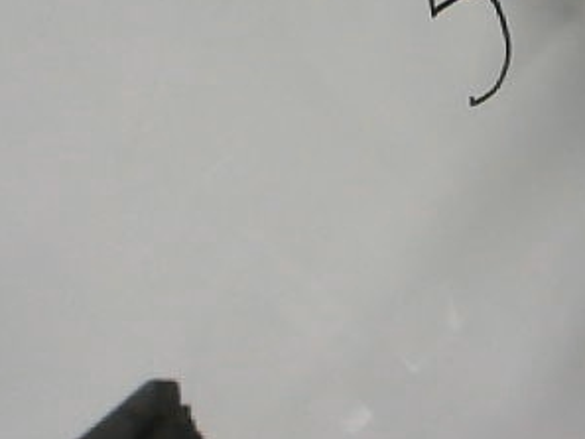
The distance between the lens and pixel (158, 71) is 342 mm.
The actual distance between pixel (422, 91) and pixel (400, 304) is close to 89 mm.
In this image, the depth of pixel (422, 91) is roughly 389 mm.
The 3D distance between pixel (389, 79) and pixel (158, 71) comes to 93 mm.
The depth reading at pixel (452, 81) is 395 mm.
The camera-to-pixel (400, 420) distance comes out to 409 mm.
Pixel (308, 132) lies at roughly 370 mm from the camera.
